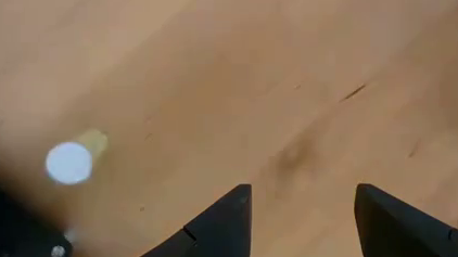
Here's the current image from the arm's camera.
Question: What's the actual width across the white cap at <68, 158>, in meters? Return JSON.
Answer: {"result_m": 0.028}

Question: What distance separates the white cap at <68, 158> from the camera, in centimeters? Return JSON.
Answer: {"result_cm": 22.4}

